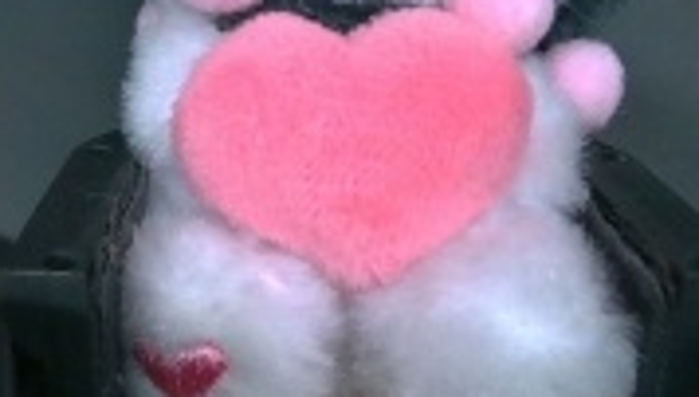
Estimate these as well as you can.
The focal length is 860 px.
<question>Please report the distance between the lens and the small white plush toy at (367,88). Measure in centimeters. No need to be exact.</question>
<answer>7</answer>
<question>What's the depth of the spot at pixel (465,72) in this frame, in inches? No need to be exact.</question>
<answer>3</answer>
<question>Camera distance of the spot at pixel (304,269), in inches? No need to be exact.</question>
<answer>3</answer>
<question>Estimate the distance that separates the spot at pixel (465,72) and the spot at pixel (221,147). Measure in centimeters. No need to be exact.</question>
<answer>2</answer>
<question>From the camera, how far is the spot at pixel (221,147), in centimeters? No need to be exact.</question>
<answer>7</answer>
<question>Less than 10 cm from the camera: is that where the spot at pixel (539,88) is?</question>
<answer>yes</answer>
